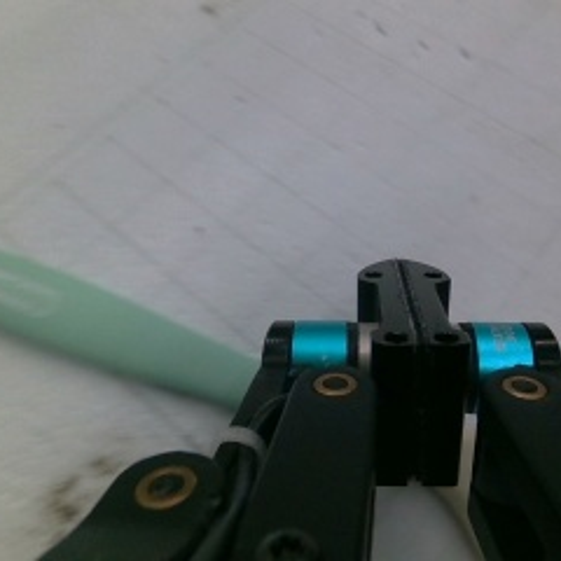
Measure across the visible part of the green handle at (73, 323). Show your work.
True span ~ 1.7 cm
Opposite edges: (63, 352), (88, 286)
Span in pixels = sqrt((88 - 63)**2 + (352 - 286)**2) = 71 px
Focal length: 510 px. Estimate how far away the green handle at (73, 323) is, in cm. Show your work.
Distance = focal length * true span / span in pixels = 510 * 1.7 / 71 = 12.2 cm
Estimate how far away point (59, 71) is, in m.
0.161
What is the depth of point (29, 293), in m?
0.128
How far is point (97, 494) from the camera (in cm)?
10.8
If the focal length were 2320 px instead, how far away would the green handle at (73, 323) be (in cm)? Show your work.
Distance = focal length * true span / span in pixels = 2320 * 1.7 / 71 = 55.5 cm
